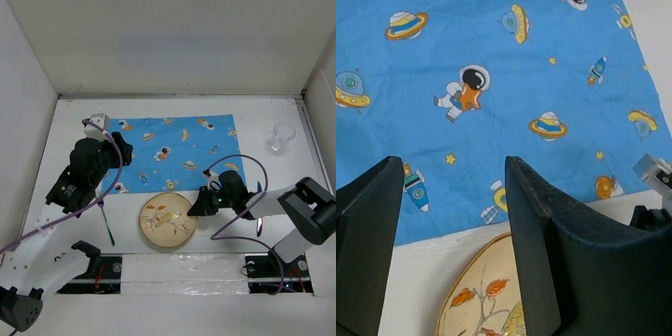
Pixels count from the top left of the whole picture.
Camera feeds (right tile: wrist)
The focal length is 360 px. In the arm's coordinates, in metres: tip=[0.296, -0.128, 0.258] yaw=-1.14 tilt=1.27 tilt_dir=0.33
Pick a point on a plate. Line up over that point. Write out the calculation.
Plate: pixel (477, 304)
Where the gripper would land: (386, 221)
Gap right in the picture: about 0.096 m
Gap up in the picture: about -0.079 m
Picture right, in the arm's axes = (cos(yaw), sin(yaw)) = (cos(-1.14), sin(-1.14)) = (0.418, -0.909)
Picture up, in the arm's axes = (-sin(yaw), cos(yaw)) = (0.909, 0.418)
Move = gap right * picture right + gap up * picture up = 0.096 * (0.418, -0.909) + (-0.079) * (0.909, 0.418) = (-0.032, -0.120) m
Target = tip + move = (0.296, -0.128) + (-0.032, -0.120) = (0.264, -0.248) m
Distance to move = sqrt((-0.032)^2 + (-0.120)^2) = 0.124 m
Lined up before moving (within 0.02 m)? 0.124 >= 0.02, so no
